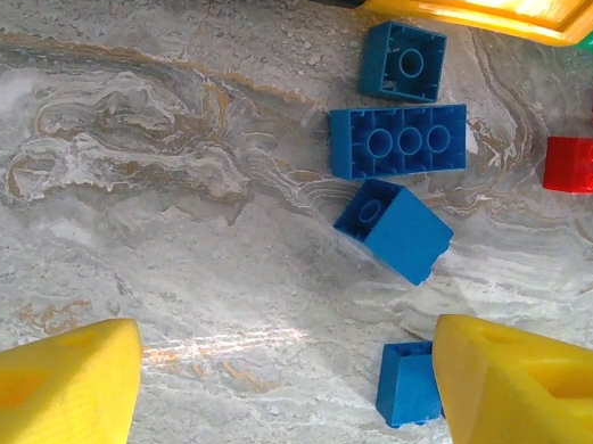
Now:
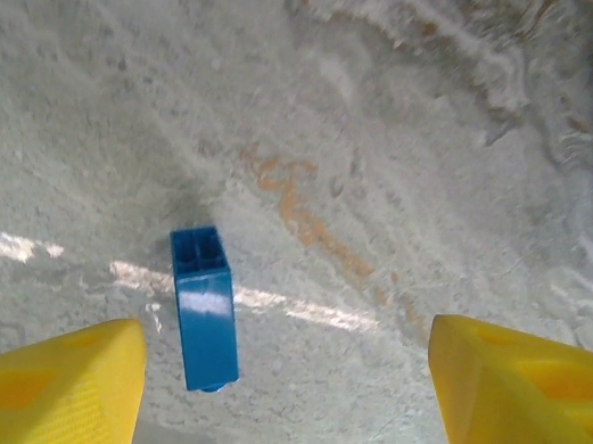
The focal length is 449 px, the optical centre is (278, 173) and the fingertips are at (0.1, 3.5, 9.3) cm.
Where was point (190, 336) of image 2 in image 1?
out of view
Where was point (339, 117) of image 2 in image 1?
[89, 258]
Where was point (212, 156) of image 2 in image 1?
out of view
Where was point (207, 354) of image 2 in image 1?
out of view
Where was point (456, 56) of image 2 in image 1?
[166, 174]
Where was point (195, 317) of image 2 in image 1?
out of view
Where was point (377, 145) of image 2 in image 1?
[131, 264]
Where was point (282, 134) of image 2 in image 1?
[47, 290]
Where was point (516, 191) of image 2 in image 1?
[277, 246]
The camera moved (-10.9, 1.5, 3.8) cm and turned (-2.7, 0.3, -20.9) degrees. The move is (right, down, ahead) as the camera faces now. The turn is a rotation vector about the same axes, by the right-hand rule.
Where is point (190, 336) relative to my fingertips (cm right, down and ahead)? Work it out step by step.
Same point in image 1: out of view, so can't triangulate
Depth ≈ 12.8 cm
Right of the camera = (x - centre x) · depth / focal length = (190 - 278) · 12.8 / 449 = -2.5 cm
Down from the camera = (y - centre y) · depth / focal length = (336 - 173) · 12.8 / 449 = 4.6 cm
From the fingertips = (right, down, depth) - fingertips = (-2.5, 4.6, 12.8) - (0.1, 3.5, 9.3) = (-2.6, 1.1, 3.5) cm
Between the fingers? no
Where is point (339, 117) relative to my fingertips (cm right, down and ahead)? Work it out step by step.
Same point in image 1: (89, 258)
Lens distortion: small
Corrected for the turn = (89, 258) rotated by (2.7, -0.3, 20.9) degrees = (73, 164)
Shift in x = 73 - 339 = -266 px
Pixels from centre = 73 - 278 = -205 px
Depth = (focal length · move right - pixels from centre · move ahead) / shift = (449 · (-10.9) - (-205) · 3.8) / (-266) = (-4894.1 - (-779)) / (-266) = -4115.1 / (-266) = 15.5 cm
Right of the camera = (x - centre x) · depth / focal length = (339 - 278) · 15.5 / 449 = 2.1 cm
Down from the camera = (y - centre y) · depth / focal length = (117 - 173) · 15.5 / 449 = -1.9 cm
From the fingertips = (right, down, depth) - fingertips = (2.1, -1.9, 15.5) - (0.1, 3.5, 9.3) = (2.0, -5.4, 6.2) cm
Between the fingers? no
